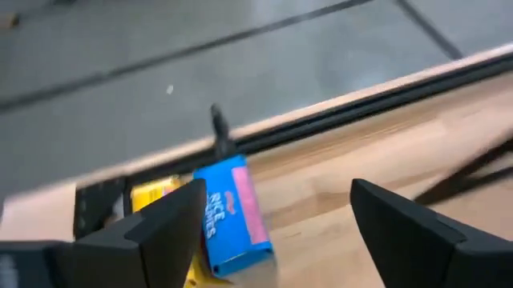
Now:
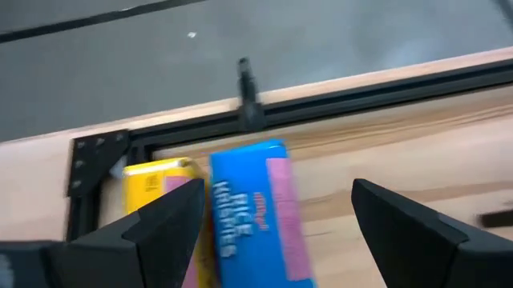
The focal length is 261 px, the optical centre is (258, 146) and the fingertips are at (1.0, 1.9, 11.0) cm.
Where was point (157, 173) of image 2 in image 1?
[156, 189]
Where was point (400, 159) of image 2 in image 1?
[348, 167]
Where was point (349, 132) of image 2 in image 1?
[306, 151]
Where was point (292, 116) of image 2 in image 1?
[259, 144]
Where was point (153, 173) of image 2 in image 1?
[154, 189]
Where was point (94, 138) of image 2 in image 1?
[96, 184]
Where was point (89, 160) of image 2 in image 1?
[91, 203]
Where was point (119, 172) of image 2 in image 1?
[118, 208]
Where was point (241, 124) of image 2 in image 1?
[218, 155]
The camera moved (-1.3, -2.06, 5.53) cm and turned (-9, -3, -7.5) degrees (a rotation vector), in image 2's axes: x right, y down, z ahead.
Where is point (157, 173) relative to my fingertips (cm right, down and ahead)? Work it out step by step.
Same point in image 1: (156, 189)
Lens distortion: small
Without the rotation = (156, 189) rotated by (9, 3, 7.5) degrees = (170, 135)
Shift in y = 135 − 173 = -38 px
Pixels from centre = 135 − 146 = -11 px
Depth = (focal length × move down − pixels from centre × move ahead) ÷ shift = (261 × (-2.06) − (-11) × 5.53) ÷ (-38) = (-537.66 − (-60.83)) ÷ (-38) = -476.83 ÷ (-38) = 12.5 cm
Right of the camera = (x − centre x) × depth ÷ focal length = (157 − 258) × 12.5 ÷ 261 = -4.8 cm
Down from the camera = (y − centre y) × depth ÷ focal length = (173 − 146) × 12.5 ÷ 261 = 1.3 cm
Offset = (right, down, depth) − fingertips = (-4.8, 1.3, 12.5) − (1.0, 1.9, 11.0) = (-5.8, -0.6, 1.5) cm
Between the fingers? no
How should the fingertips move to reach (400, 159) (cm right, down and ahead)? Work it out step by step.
Same point in image 1: (348, 167)
Lens distortion: small
Without the rotation = (348, 167) rotated by (9, 3, 7.5) degrees = (362, 139)
Shift in x = 362 − 400 = -38 px
Pixels from centre = 362 − 258 = 104 px
Depth = (focal length × move right − pixels from centre × move ahead) ÷ shift = (261 × (-1.3) − 104 × 5.53) ÷ (-38) = (-339.3 − 575.12) ÷ (-38) = -914.42 ÷ (-38) = 24.1 cm
Right of the camera ≈ 13.3 cm
Down from the camera ≈ 1.3 cm
Offset = (right, down, depth) − fingertips = (13.3, 1.3, 24.1) − (1.0, 1.9, 11.0) = (12.3, -0.6, 13.1) cm
Between the fingers? no
